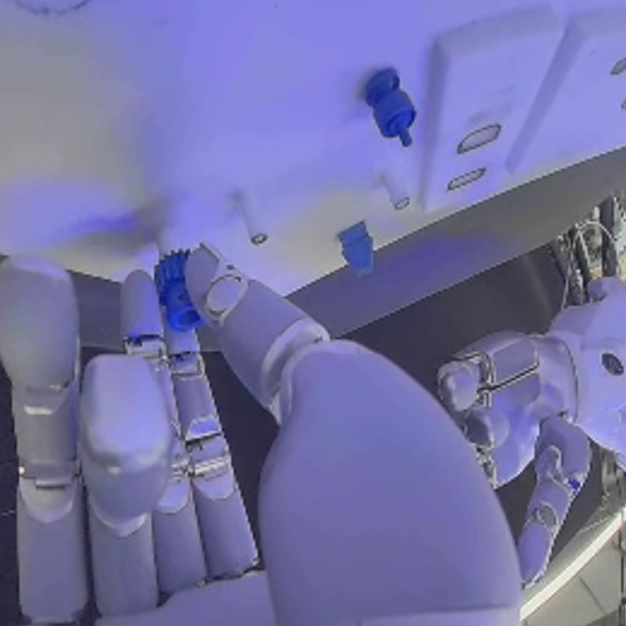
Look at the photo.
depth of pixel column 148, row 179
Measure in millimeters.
102 millimeters.
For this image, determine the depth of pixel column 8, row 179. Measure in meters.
0.067 meters.
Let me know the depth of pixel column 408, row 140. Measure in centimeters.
10.7 centimeters.
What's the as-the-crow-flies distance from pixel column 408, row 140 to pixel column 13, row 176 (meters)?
0.126 meters.
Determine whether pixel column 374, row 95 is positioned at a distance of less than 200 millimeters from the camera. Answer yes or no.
Yes.
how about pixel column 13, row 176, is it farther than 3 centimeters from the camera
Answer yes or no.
Yes.
